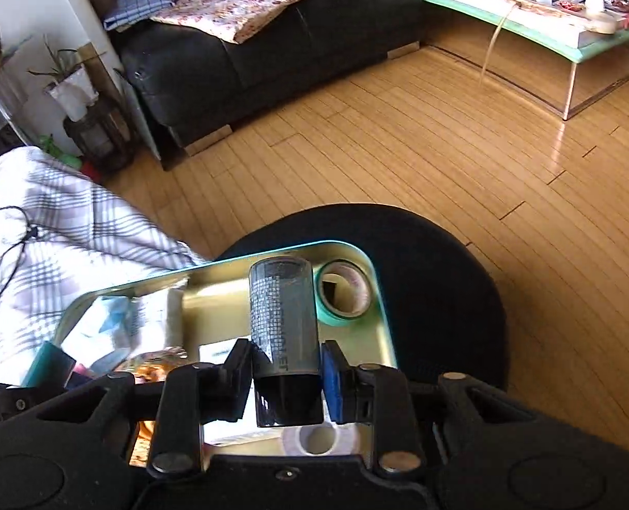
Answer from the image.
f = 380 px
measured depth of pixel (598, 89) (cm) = 95.9
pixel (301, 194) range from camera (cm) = 92.8
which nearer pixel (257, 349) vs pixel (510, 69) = pixel (257, 349)
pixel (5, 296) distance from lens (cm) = 36.9
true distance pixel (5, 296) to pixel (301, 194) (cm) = 69.0
